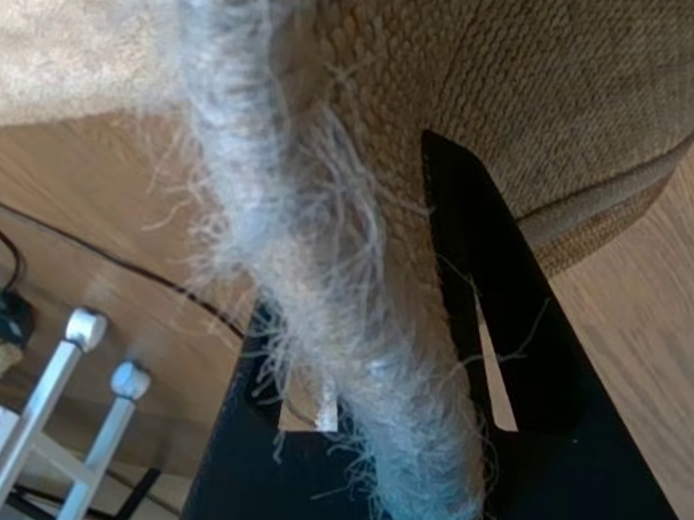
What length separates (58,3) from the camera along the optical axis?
1.603ft

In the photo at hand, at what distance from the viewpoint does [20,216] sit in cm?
81.9

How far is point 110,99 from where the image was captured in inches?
22.37

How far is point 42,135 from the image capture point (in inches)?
25.47

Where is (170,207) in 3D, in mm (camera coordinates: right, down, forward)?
(-145, -43, 698)

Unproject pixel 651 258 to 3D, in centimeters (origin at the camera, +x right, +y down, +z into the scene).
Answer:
(18.6, -0.1, 54.1)

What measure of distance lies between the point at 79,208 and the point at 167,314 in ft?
0.670

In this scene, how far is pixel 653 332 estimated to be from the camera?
0.616m

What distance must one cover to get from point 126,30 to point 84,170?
215mm

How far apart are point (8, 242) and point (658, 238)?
653 mm

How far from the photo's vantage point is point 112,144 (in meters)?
0.625

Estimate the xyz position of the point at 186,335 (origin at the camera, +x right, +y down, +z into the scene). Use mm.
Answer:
(-181, 84, 966)

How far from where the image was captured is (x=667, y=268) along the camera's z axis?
0.546 meters

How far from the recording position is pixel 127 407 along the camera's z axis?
111.5 centimetres

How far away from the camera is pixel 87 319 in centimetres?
97.8
